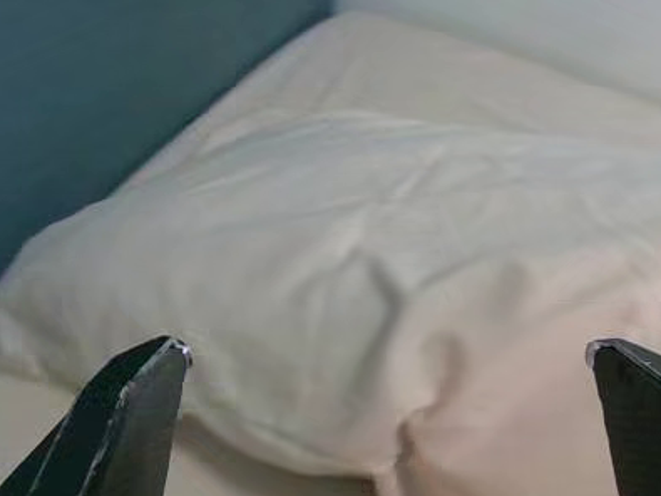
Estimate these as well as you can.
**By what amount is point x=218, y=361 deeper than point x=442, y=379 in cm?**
6.4

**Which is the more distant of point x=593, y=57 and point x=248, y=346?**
point x=593, y=57

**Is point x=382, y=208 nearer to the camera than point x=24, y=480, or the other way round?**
point x=24, y=480

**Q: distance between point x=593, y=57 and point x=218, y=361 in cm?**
73.6

